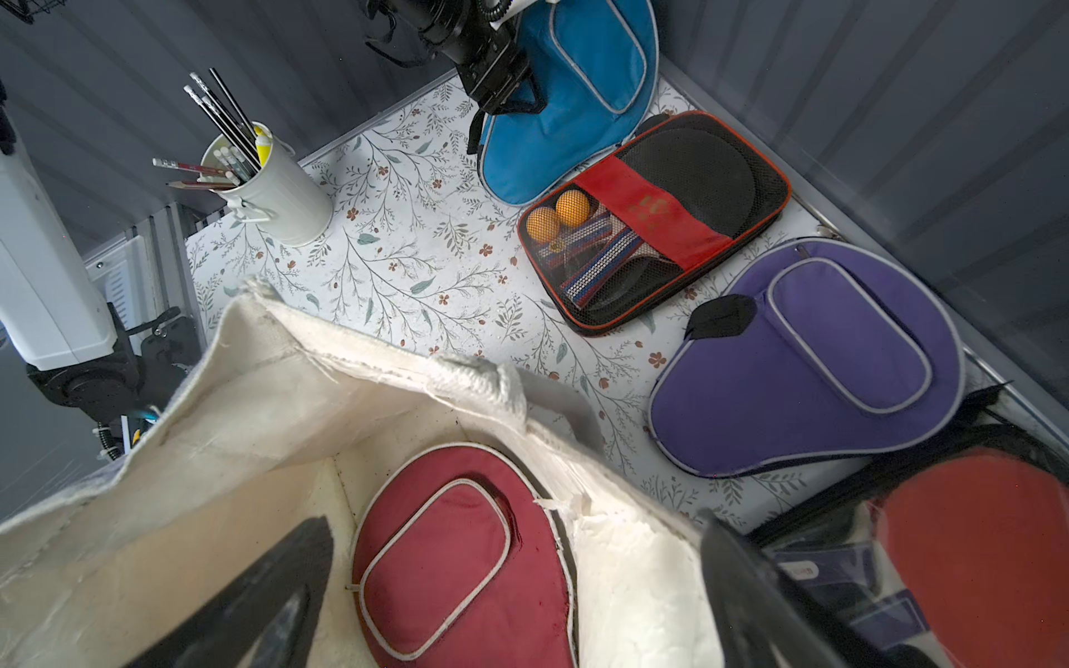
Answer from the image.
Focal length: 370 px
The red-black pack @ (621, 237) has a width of one hundred seventy millimetres.
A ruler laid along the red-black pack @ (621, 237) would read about two hundred seventy-five millimetres.
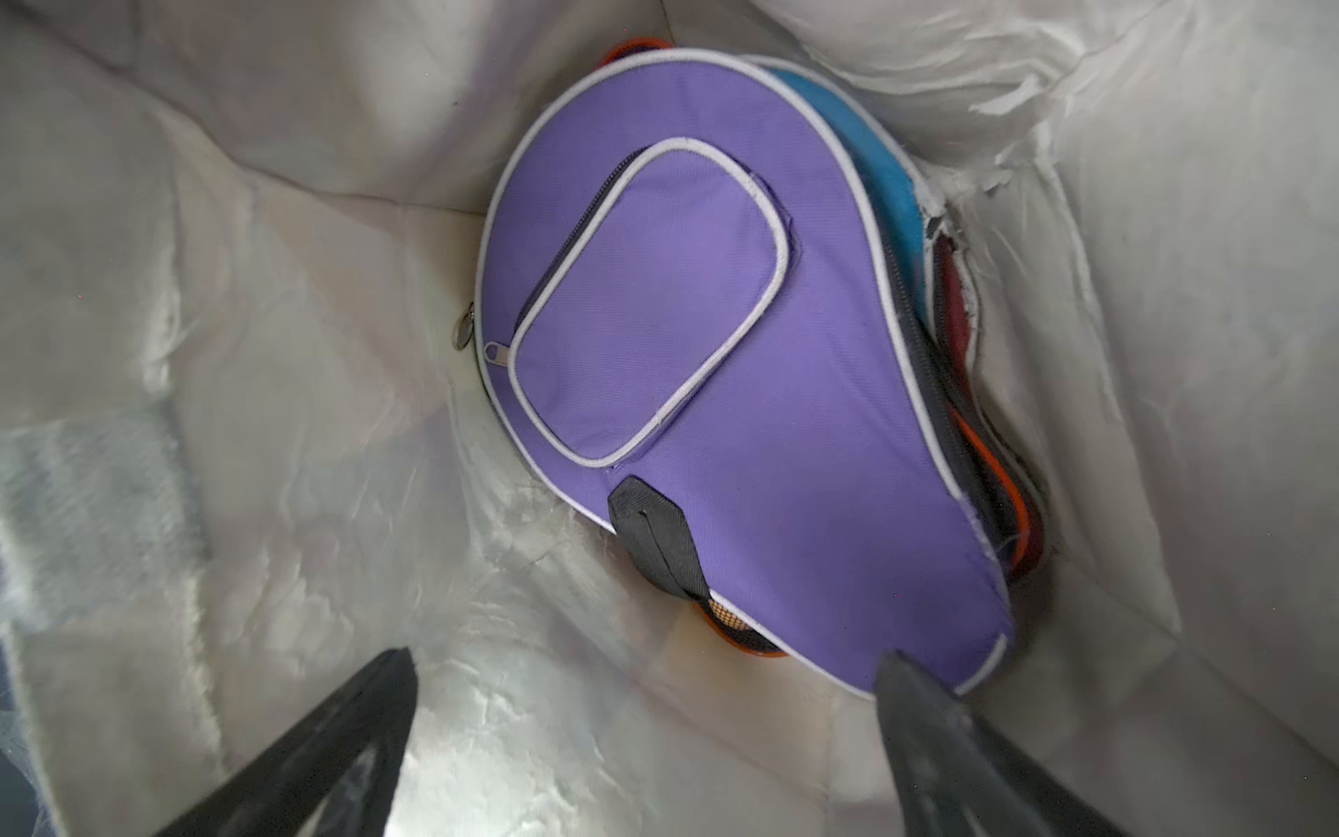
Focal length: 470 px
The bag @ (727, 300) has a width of two hundred forty-eight millimetres.
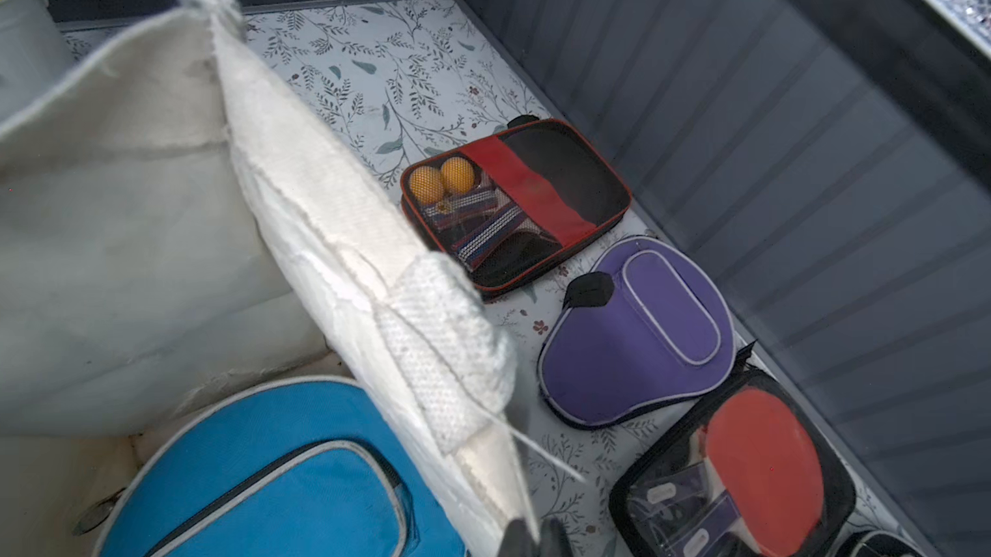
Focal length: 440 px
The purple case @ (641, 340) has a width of one hundred eighty millimetres.
